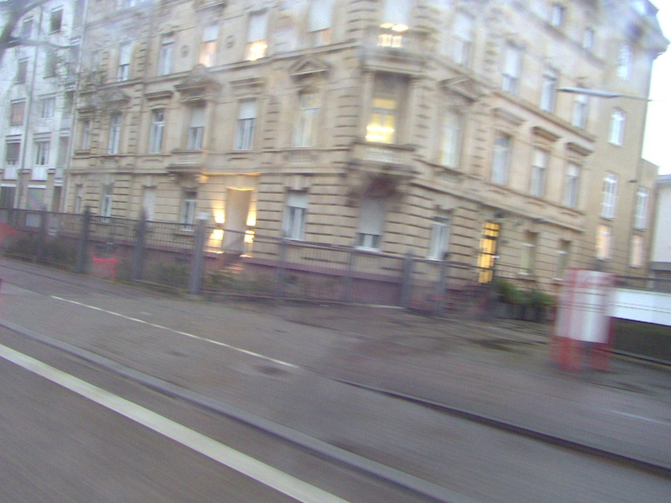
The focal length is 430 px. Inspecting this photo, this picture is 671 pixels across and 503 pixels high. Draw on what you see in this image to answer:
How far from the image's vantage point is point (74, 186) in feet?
80.9

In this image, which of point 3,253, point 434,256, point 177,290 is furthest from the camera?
point 434,256

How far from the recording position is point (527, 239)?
2121cm

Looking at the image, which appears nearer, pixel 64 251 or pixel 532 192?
pixel 64 251

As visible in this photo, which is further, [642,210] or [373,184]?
[642,210]

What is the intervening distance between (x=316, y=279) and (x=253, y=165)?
584 cm

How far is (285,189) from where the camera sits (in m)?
17.3

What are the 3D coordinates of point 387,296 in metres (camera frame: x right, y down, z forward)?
(1.90, 1.62, 16.06)

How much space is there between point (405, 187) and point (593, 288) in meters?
8.27

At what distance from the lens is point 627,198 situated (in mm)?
26074

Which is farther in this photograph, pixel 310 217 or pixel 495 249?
pixel 495 249

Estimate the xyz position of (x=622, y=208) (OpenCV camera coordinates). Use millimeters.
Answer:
(16416, -2349, 25781)

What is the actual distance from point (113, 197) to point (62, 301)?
15.4 metres

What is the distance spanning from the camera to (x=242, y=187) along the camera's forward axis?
18.5 metres

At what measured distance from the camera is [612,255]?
25283 millimetres

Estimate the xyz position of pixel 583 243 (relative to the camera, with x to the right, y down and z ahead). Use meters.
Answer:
(12.99, -0.39, 23.48)

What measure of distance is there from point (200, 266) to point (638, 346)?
10684 mm

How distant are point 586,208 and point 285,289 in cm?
1724

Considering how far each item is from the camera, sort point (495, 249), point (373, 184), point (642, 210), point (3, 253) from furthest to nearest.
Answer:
point (642, 210) → point (495, 249) → point (373, 184) → point (3, 253)

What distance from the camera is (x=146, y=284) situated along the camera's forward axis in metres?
12.2

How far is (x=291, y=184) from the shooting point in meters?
17.1

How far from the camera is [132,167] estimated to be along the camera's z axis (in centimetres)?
2200

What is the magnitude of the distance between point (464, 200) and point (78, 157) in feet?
71.8
